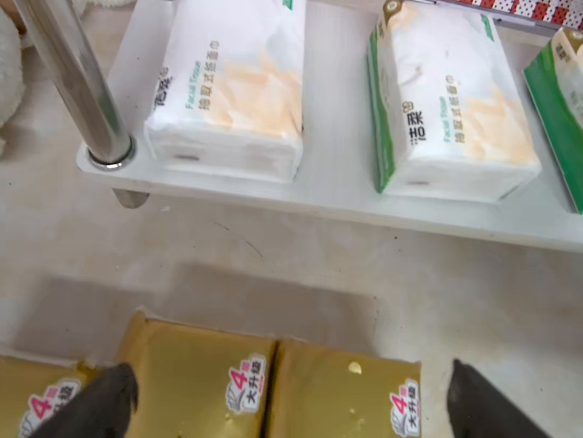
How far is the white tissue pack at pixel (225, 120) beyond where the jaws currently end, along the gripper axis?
About 5.1 inches along the axis.
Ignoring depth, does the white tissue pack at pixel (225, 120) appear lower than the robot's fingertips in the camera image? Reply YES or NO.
NO.
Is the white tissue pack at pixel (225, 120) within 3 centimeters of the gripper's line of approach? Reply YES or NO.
NO
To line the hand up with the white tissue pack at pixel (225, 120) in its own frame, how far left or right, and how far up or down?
You'd move 1.3 inches left and 1.0 inches up.
